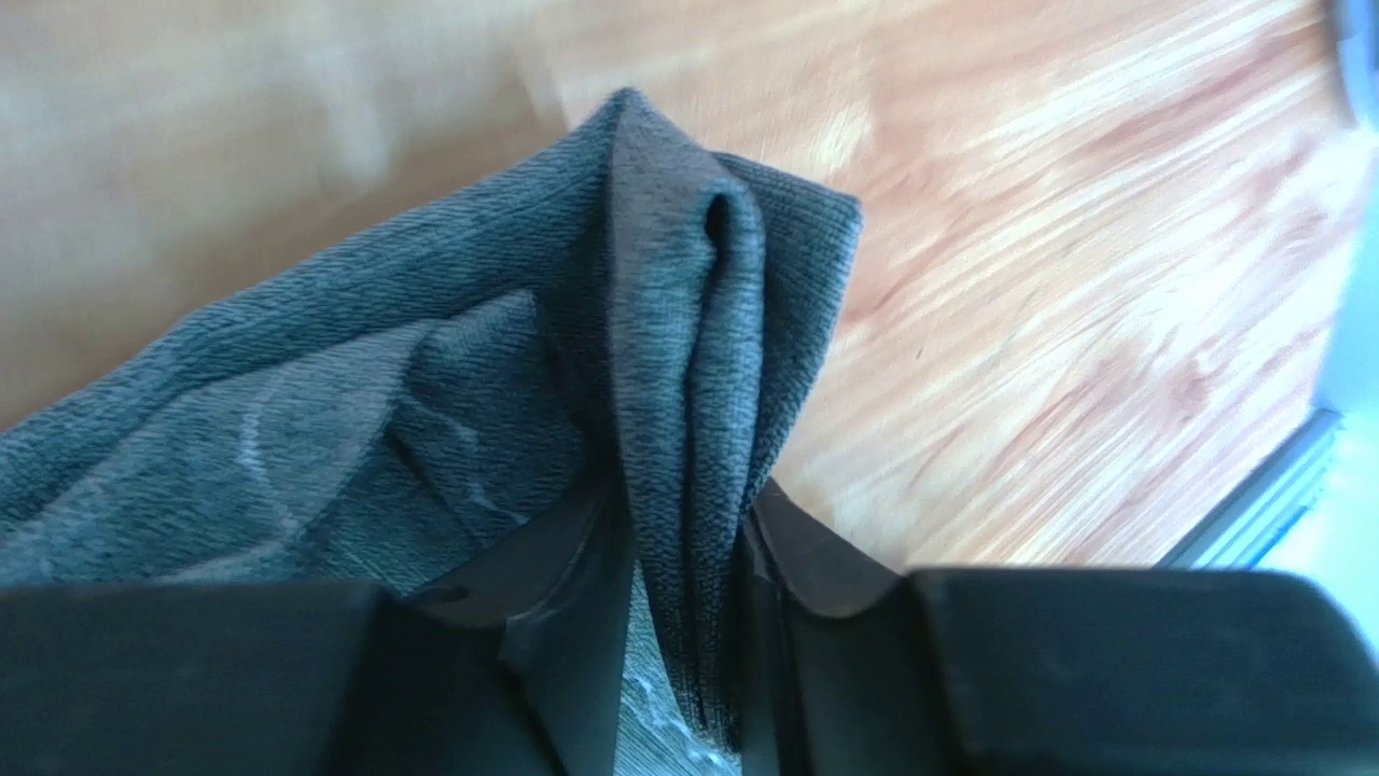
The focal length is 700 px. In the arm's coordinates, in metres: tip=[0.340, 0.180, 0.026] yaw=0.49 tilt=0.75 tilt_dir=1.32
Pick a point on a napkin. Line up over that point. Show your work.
Napkin: pixel (648, 323)
Spot straight below the gripper: (648, 443)
Gap right in the image ≈ -0.020 m
Gap up in the image ≈ 0.040 m
Image right, in the arm's axes = (cos(yaw), sin(yaw)) = (cos(0.49), sin(0.49)) = (0.882, 0.471)
Image up, in the arm's axes = (-sin(yaw), cos(yaw)) = (-0.471, 0.882)
Move = gap right * image right + gap up * image up = -0.020 * (0.882, 0.471) + 0.040 * (-0.471, 0.882) = (-0.036, 0.026) m
Target = tip + move = (0.340, 0.180) + (-0.036, 0.026) = (0.304, 0.206) m
Distance to move = sqrt((-0.036)^2 + 0.026^2) = 0.044 m
Lined up before the move (within 0.02 m)? 0.044 >= 0.02, so no
